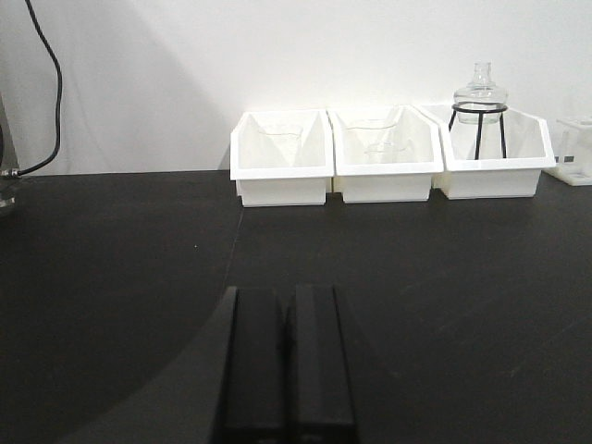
**Question:** Compared with the point at x=21, y=140, is the point at x=521, y=130 farther from the camera?
**Answer:** No

**Question:** Which has the lower depth value, the point at x=75, y=36 or the point at x=178, y=369?
**Answer:** The point at x=178, y=369

**Question:** Distance from camera to the point at x=567, y=350: does it exceed 20 centimeters?
**Answer:** Yes

**Question:** Need depth of the point at x=440, y=299 from the camera. Use cm. No need to be exact.
**Answer:** Roughly 46 centimeters

